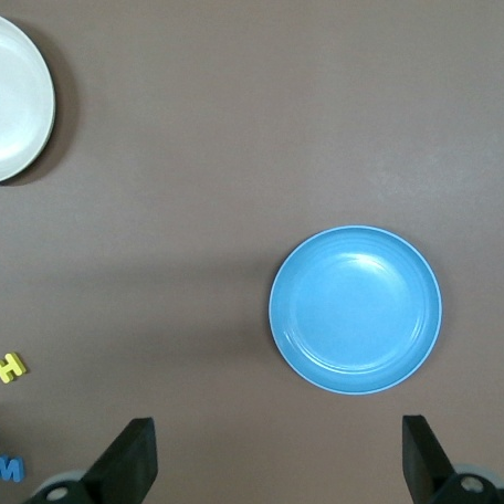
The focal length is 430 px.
**How wide is the blue plate at (356, 297), so I know how far to open the claw in mm?**
approximately 198 mm

**I want to know how far the blue plate at (356, 297) is from the camera. (in mm)**
approximately 506 mm

